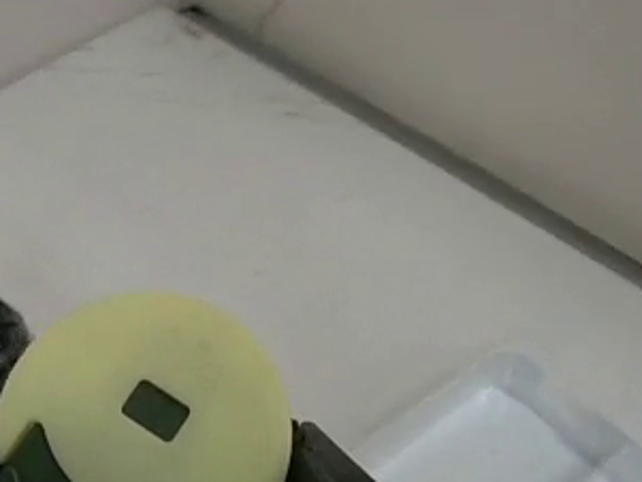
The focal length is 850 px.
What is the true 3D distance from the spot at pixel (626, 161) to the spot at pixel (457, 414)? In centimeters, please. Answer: They're about 18.9 cm apart.
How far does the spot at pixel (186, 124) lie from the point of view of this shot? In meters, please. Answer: About 0.649 m.
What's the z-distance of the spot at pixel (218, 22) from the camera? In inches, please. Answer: 29.5 in.
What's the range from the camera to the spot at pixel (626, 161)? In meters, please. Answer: Maybe 0.542 m.
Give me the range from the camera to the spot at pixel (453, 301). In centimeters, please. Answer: Its depth is about 53.5 cm.
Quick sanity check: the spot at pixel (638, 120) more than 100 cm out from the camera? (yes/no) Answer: no
